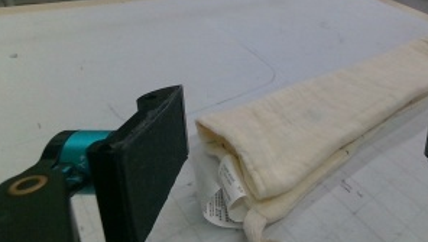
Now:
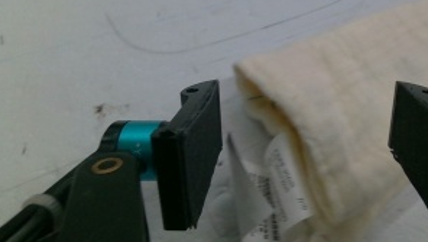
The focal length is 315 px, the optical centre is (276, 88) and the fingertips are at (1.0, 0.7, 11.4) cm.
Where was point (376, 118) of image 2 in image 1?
[290, 144]
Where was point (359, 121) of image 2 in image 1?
[279, 146]
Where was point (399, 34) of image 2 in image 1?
[306, 96]
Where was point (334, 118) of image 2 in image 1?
[261, 145]
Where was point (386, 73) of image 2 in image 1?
[297, 119]
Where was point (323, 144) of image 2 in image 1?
[250, 154]
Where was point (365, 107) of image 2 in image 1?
[282, 139]
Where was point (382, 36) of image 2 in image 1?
[294, 98]
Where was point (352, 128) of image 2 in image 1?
[274, 151]
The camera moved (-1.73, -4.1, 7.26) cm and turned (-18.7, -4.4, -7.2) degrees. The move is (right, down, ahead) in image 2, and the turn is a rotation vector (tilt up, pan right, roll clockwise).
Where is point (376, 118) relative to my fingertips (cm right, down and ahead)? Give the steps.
In image 1: (290, 144)
Lens distortion: small
Corrected for the turn = (290, 144) rotated by (18.7, 4.4, 7.2) degrees = (314, 43)
Shift in y = 43 − 118 = -75 px
Pixels from centre = 43 − 88 = -45 px
Depth = (focal length × move down − pixels from centre × move ahead) / shift = (315 × (-4.1) − (-45) × 7.26) / (-75) = (-1291.5 − (-326.7)) / (-75) = -964.8 / (-75) = 12.9 cm
Right of the camera = (x − centre x) × depth / focal length = (376 − 276) × 12.9 / 315 = 4.1 cm
Down from the camera = (y − centre y) × depth / focal length = (118 − 88) × 12.9 / 315 = 1.2 cm
Offset = (right, down, depth) − fingertips = (4.1, 1.2, 12.9) − (1.0, 0.7, 11.4) = (3.1, 0.5, 1.5) cm
Would the fingertips close on that exact spot? maybe
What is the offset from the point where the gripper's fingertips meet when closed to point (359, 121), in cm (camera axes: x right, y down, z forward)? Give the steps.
In image 1: (279, 146)
Lens distortion: small
Corrected for the turn = (279, 146) rotated by (18.7, 4.4, 7.2) degrees = (303, 44)
Shift in y = 44 − 121 = -77 px
Pixels from centre = 44 − 88 = -44 px
Depth = (focal length × move down − pixels from centre × move ahead) / shift = (315 × (-4.1) − (-44) × 7.26) / (-77) = (-1291.5 − (-319.44)) / (-77) = -972.06 / (-77) = 12.6 cm
Right of the camera = (x − centre x) × depth / focal length = (359 − 276) × 12.6 / 315 = 3.3 cm
Down from the camera = (y − centre y) × depth / focal length = (121 − 88) × 12.6 / 315 = 1.3 cm
Offset = (right, down, depth) − fingertips = (3.3, 1.3, 12.6) − (1.0, 0.7, 11.4) = (2.3, 0.6, 1.2) cm
Would the fingertips close on that exact spot? maybe
